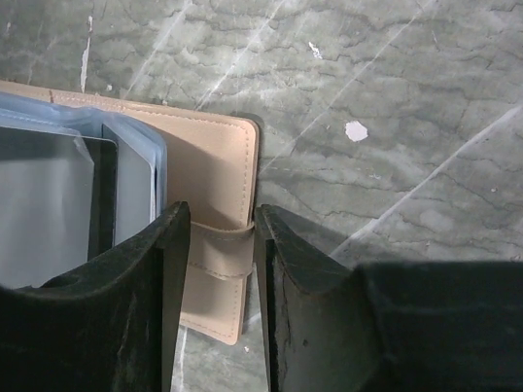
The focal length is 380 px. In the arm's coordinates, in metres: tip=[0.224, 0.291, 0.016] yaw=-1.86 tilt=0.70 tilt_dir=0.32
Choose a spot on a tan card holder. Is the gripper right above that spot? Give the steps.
Tan card holder: pixel (211, 142)
Going straight down, the gripper lands at: (232, 204)
Offset right in the image ≈ -0.009 m
Offset up in the image ≈ 0.024 m
Image right, in the arm's axes = (cos(yaw), sin(yaw)) = (cos(-1.86), sin(-1.86)) = (-0.285, -0.958)
Image up, in the arm's axes = (-sin(yaw), cos(yaw)) = (0.958, -0.285)
Move = offset right × image right + offset up × image up = -0.009 × (-0.285, -0.958) + 0.024 × (0.958, -0.285) = (0.026, 0.002) m
New position = tip + move = (0.224, 0.291) + (0.026, 0.002) = (0.250, 0.293) m
Length of the move = √(0.026² + 0.002²) = 0.026 m
Lined up (within 0.02 m)? 0.026 ≥ 0.02, so no
